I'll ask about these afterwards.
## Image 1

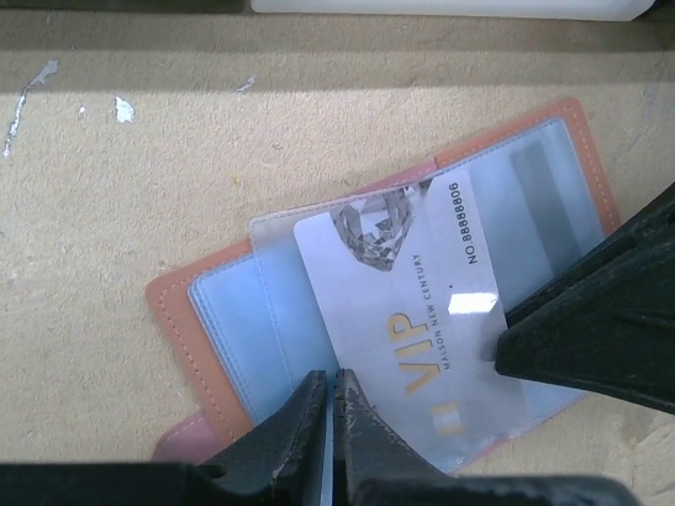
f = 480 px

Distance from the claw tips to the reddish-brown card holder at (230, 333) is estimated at 3.5 cm.
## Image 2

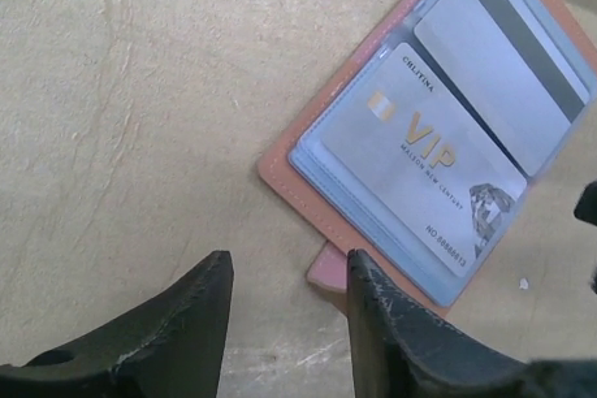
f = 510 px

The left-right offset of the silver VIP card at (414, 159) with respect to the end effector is 4.8 cm to the right.
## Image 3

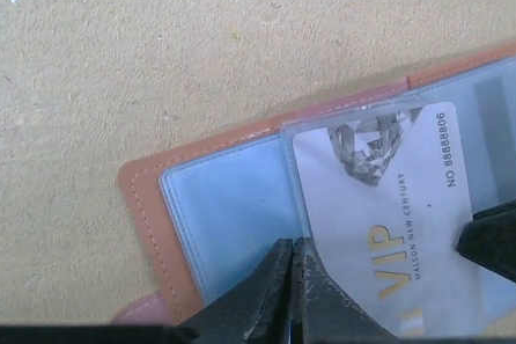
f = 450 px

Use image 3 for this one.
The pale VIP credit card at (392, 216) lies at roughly 16.4 cm from the camera.
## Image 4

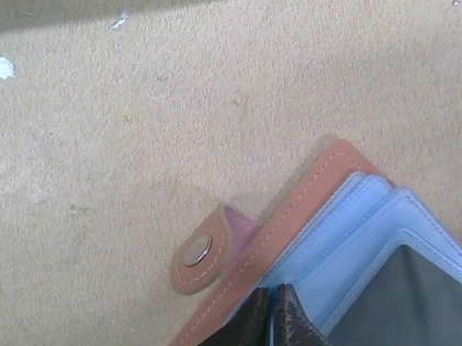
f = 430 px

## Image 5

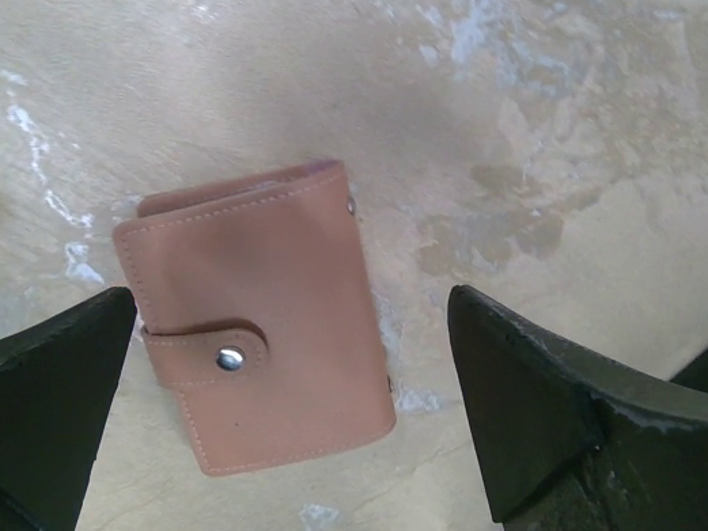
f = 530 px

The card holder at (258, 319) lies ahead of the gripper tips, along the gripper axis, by 1.1 cm.
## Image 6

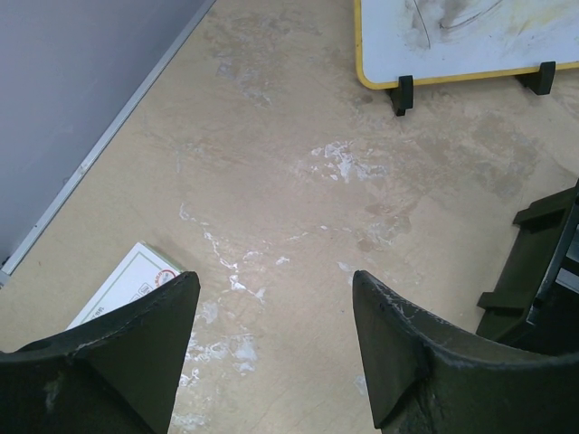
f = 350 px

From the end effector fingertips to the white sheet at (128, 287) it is 20.3 cm.
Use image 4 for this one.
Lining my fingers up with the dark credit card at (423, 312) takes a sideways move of 5.5 cm to the right.
